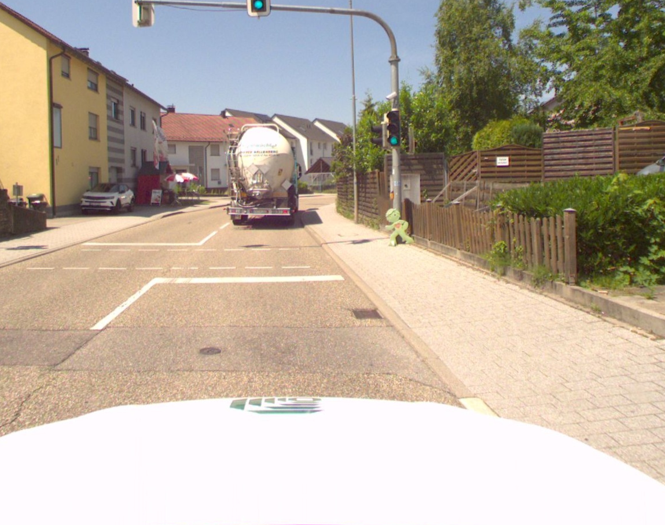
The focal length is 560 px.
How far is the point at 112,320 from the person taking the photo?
6.44m

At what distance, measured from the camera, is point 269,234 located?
18411 millimetres

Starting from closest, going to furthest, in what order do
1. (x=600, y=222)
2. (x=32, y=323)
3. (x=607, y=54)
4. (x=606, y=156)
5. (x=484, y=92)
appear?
(x=32, y=323)
(x=600, y=222)
(x=606, y=156)
(x=607, y=54)
(x=484, y=92)

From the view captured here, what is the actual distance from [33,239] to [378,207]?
1013 centimetres

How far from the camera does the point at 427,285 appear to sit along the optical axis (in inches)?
326

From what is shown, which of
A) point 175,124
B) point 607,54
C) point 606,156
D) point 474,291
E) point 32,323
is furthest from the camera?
point 175,124

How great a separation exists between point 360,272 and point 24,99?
19880mm

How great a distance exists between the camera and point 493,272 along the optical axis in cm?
866

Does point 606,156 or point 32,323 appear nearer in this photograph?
point 32,323

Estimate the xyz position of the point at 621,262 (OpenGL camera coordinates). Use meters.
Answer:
(3.30, 0.05, -7.04)

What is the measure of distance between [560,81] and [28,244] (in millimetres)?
24659

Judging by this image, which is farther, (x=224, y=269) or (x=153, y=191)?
(x=153, y=191)

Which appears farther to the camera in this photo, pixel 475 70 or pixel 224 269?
pixel 475 70

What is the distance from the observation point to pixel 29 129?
22514 millimetres

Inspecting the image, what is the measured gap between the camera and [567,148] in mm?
16550

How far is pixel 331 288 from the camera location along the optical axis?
869 centimetres

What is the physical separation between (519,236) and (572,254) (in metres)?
1.07

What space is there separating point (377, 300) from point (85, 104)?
988 inches

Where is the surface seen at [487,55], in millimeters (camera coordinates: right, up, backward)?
(5963, 8036, -21975)

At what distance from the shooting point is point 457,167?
17190mm

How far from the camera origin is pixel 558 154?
659 inches

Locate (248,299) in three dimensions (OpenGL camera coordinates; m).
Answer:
(-1.20, -0.48, -7.84)

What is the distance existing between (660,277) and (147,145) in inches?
1544
